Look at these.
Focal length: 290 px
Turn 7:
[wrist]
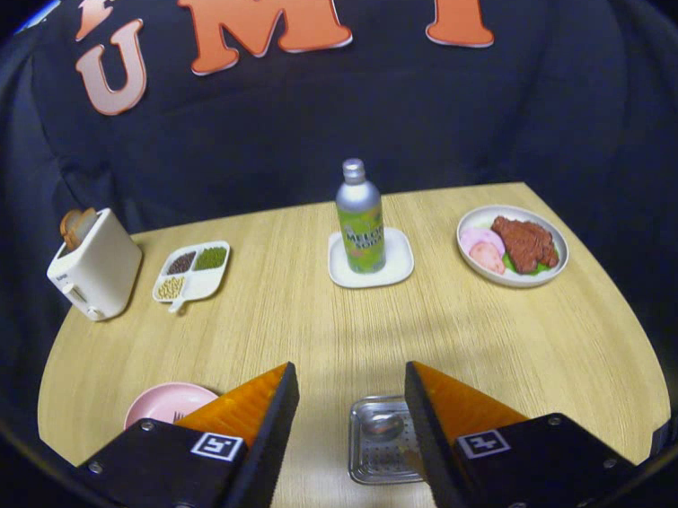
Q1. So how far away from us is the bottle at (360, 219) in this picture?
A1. about 39.0 cm

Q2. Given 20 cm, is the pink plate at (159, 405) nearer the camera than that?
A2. no

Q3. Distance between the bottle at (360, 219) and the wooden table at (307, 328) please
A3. about 19.1 cm

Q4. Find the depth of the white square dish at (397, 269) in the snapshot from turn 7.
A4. about 46.4 cm

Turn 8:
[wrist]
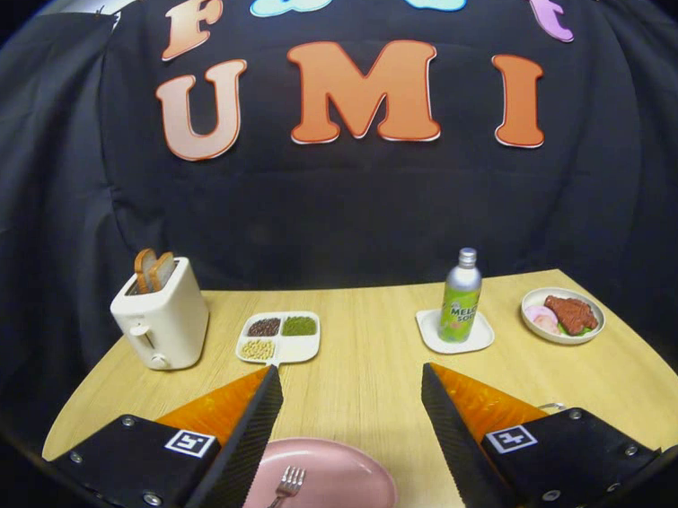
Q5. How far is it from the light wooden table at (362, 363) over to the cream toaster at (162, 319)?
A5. about 35.4 cm

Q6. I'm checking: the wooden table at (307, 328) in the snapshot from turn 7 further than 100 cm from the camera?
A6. no

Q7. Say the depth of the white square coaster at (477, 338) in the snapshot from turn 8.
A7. about 49.5 cm

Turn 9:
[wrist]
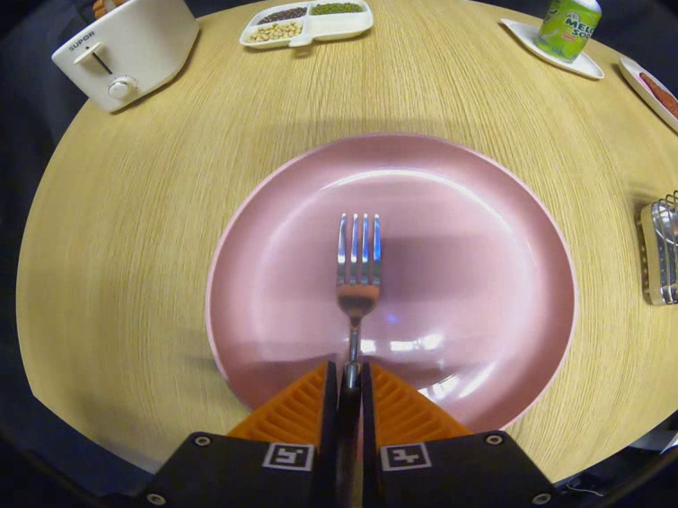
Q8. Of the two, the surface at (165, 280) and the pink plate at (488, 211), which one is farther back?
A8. the surface at (165, 280)

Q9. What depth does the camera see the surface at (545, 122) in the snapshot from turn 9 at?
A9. about 19.5 cm

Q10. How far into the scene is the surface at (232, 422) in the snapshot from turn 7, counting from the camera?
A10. about 8.5 cm

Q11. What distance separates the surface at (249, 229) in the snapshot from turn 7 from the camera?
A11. about 64.5 cm

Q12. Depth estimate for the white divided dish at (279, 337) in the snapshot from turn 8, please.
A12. about 55.1 cm

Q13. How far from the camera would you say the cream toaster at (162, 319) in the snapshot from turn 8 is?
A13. about 41.5 cm

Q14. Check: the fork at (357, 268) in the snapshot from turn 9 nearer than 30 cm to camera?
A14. yes

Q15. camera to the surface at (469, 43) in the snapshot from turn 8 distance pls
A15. about 49.9 cm

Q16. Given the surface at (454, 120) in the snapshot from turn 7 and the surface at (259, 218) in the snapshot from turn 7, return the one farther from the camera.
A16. the surface at (259, 218) in the snapshot from turn 7

